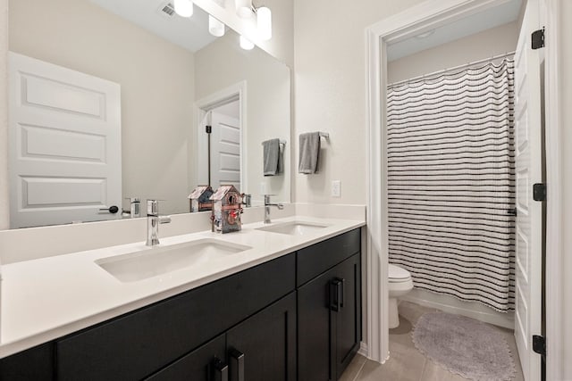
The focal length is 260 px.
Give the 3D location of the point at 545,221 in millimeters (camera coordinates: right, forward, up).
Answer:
(1263, 1272, -152)

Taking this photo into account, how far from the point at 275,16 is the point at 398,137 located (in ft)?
4.98

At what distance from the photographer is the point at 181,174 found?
1303 mm

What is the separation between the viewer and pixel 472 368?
60.3 inches

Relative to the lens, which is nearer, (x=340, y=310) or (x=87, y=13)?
(x=87, y=13)

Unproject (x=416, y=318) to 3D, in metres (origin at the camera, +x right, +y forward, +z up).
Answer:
(1.07, 2.14, -1.05)

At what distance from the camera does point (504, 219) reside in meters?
1.97

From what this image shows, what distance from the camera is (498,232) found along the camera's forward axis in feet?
6.58

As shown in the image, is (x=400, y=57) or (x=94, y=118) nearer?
(x=94, y=118)

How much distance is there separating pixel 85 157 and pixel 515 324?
269cm

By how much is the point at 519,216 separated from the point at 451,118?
1.01 metres

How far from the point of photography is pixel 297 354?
105cm

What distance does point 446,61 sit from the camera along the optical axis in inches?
93.7

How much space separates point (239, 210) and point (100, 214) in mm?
594

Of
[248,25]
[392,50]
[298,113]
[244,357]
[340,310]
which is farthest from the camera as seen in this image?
[392,50]

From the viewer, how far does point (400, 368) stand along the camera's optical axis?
155 cm

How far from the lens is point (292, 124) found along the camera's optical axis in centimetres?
202

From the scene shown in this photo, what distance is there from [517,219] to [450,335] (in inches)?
36.7

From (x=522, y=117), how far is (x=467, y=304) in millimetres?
1535

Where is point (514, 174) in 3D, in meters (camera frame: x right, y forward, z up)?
(1.71, 1.96, 0.12)

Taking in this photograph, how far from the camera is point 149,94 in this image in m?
1.17

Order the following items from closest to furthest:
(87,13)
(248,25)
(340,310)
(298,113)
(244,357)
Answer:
1. (244,357)
2. (87,13)
3. (340,310)
4. (248,25)
5. (298,113)

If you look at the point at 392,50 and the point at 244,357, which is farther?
the point at 392,50
